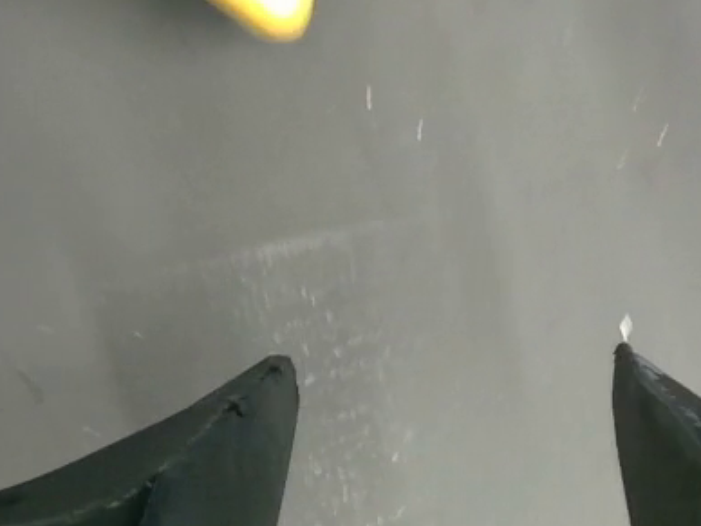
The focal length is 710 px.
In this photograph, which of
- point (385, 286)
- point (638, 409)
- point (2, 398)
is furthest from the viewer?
point (385, 286)

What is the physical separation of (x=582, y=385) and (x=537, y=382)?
0.024m

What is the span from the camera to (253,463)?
12.3 cm

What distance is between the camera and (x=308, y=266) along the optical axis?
0.218 metres

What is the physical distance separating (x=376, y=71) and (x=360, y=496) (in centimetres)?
13.7

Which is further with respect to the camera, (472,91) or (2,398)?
(472,91)

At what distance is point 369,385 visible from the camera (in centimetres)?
22.5

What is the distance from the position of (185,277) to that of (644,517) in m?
0.134

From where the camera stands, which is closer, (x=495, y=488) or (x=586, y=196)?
(x=495, y=488)

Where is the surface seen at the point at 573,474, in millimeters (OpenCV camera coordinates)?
(86, 82, 262)

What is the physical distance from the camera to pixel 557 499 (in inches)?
10.13

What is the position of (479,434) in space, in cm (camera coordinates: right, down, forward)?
(4.5, 6.0, 24.3)

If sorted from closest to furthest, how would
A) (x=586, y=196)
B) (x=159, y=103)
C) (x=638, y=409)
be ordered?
(x=638, y=409)
(x=159, y=103)
(x=586, y=196)

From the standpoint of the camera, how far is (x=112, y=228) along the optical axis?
0.639 feet

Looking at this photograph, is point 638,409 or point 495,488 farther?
point 495,488

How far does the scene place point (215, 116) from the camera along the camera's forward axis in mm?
209

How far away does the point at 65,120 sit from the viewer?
0.629 feet

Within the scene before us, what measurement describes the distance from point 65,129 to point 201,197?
0.037m

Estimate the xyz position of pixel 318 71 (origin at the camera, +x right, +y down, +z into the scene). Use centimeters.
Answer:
(-0.9, -6.0, 22.5)

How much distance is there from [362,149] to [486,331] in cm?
7.7

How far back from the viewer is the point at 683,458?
3.85 inches

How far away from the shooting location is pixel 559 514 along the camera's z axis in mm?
257

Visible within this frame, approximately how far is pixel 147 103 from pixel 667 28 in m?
0.231
